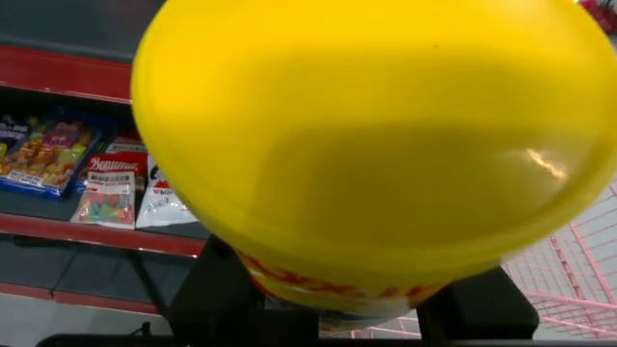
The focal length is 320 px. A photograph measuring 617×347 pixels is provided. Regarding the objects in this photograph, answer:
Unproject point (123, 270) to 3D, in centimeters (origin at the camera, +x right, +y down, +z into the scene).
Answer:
(-56.0, 29.3, 97.7)

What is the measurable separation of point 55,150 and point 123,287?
0.465m

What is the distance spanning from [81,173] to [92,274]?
44.0 centimetres

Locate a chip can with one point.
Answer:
(387, 145)

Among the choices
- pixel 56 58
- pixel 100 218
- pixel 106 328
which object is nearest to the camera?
pixel 56 58

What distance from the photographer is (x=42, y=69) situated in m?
0.312

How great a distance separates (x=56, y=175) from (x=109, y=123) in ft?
0.555

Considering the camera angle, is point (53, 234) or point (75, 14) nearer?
point (75, 14)

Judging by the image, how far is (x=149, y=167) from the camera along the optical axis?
685 millimetres

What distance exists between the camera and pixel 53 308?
0.962 m

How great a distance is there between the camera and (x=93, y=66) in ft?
1.004

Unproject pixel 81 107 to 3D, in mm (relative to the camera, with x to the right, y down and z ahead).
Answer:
(-553, -166, 781)

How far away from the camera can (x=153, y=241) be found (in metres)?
0.652

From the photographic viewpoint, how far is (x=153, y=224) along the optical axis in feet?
2.125

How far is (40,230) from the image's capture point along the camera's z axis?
2.144 feet

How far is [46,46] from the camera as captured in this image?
310 mm

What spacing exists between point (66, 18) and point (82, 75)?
0.089m

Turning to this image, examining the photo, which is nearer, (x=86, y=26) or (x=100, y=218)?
(x=86, y=26)
